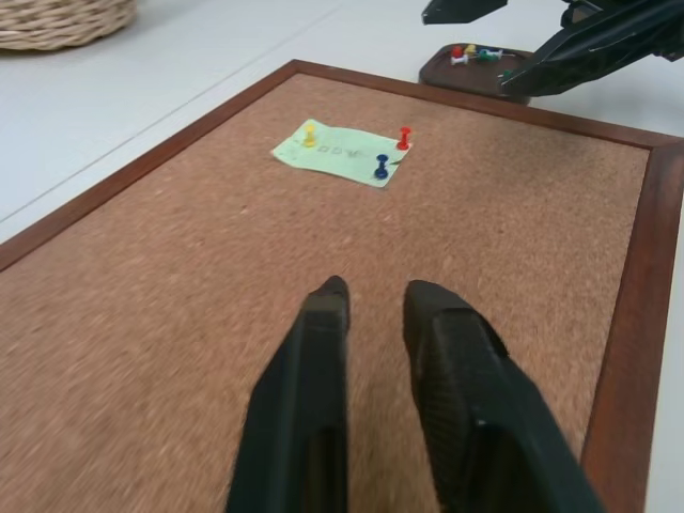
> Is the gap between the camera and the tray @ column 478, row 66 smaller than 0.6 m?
yes
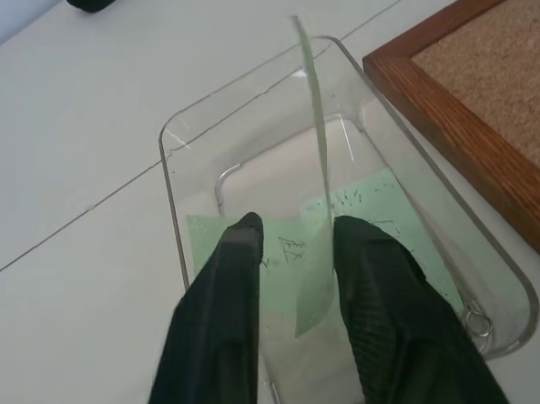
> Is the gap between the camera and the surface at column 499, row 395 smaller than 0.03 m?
no
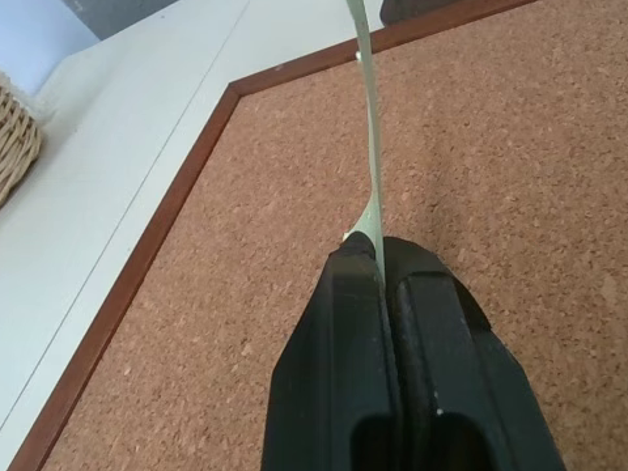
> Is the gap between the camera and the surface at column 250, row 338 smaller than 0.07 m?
no
